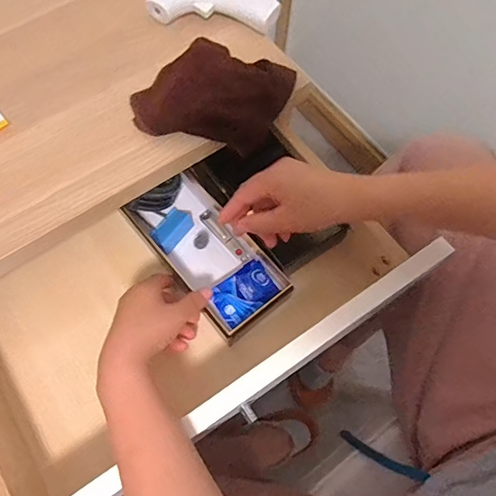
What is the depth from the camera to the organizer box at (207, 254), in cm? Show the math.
Edge pixels: (155, 187), (260, 313)
Real size across the view ≈ 18.9 cm
Apparent size = √((260 - 155)² + (313 - 187)²) = 164 px
Focal length ≈ 430 px
Depth = focal length · real size / apparent size = 430 · 18.9 / 164 = 49.6 cm
